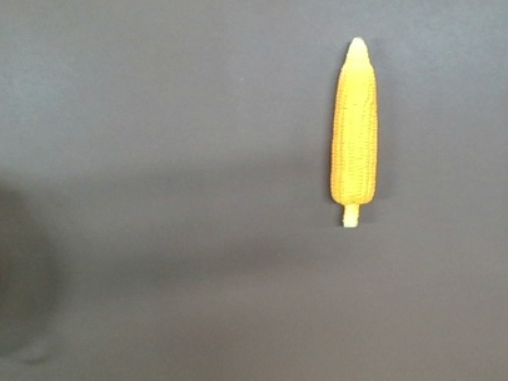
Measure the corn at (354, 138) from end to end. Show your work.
True size ≈ 20.8 cm
Endpoints: (350, 227), (359, 38)
Apparent size = √((359 − 350)² + (227 − 38)²) = 189 px
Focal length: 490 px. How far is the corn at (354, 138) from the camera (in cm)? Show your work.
Depth = focal length × true size ÷ apparent size = 490 × 20.8 ÷ 189 = 53.9 cm
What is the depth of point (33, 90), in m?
0.555
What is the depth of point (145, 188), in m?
0.581
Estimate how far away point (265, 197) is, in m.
0.583
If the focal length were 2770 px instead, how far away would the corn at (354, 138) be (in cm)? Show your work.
Depth = focal length × true size ÷ apparent size = 2770 × 20.8 ÷ 189 = 304.8 cm
